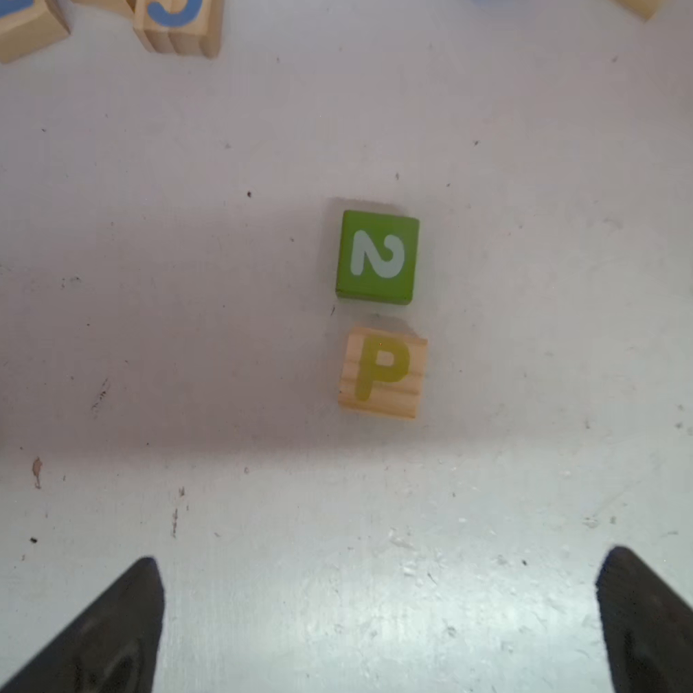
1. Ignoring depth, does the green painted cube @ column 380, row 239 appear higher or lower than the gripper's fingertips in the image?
Higher
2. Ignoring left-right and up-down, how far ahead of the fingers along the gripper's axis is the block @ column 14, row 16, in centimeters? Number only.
15
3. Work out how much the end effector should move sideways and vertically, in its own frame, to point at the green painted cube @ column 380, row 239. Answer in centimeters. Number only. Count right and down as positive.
[1, -4]
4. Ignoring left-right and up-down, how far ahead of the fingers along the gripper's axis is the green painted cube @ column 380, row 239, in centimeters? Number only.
11
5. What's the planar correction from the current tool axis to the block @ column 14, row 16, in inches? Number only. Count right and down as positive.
[-5, -4]
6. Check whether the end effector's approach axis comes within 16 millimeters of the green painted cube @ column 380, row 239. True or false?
False
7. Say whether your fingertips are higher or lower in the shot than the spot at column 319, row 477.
Lower
